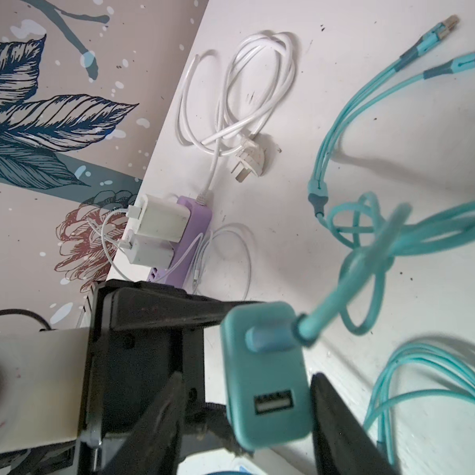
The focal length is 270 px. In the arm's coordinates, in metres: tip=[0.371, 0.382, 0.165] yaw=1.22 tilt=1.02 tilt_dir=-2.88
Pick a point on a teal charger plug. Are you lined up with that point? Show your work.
Teal charger plug: pixel (268, 408)
Where the gripper would land if lowered vertically: (381, 351)
Offset right in the image ≈ 0.012 m, ignoring height (the point only appears left of the landing spot because of the viewpoint)
Offset up in the image ≈ -0.004 m
Image right, in the arm's axes = (cos(yaw), sin(yaw)) = (cos(1.22), sin(1.22)) = (0.344, 0.939)
Image up, in the arm's axes = (-sin(yaw), cos(yaw)) = (-0.939, 0.344)
Move = offset right · image right + offset up · image up = 0.012 · (0.344, 0.939) + (-0.004) · (-0.939, 0.344) = (0.008, 0.010) m
New position = tip + move = (0.371, 0.382) + (0.008, 0.010) = (0.379, 0.392) m
Distance to move = √(0.008² + 0.010²) = 0.013 m
Lined up (within 0.02 m)? 0.013 < 0.02, so yes
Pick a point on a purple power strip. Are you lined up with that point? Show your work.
Purple power strip: pixel (200, 218)
Where the gripper would land if lowered vertically: (381, 351)
Offset right in the image ≈ -0.204 m
Offset up in the image ≈ 0.146 m
Image right, in the arm's axes = (cos(yaw), sin(yaw)) = (cos(1.22), sin(1.22)) = (0.344, 0.939)
Image up, in the arm's axes = (-sin(yaw), cos(yaw)) = (-0.939, 0.344)
Move = offset right · image right + offset up · image up = -0.204 · (0.344, 0.939) + 0.146 · (-0.939, 0.344) = (-0.207, -0.141) m
New position = tip + move = (0.371, 0.382) + (-0.207, -0.141) = (0.164, 0.241) m
Distance to move = √((-0.207)² + (-0.141)²) = 0.250 m
Lined up (within 0.02 m)? 0.250 ≥ 0.02, so no
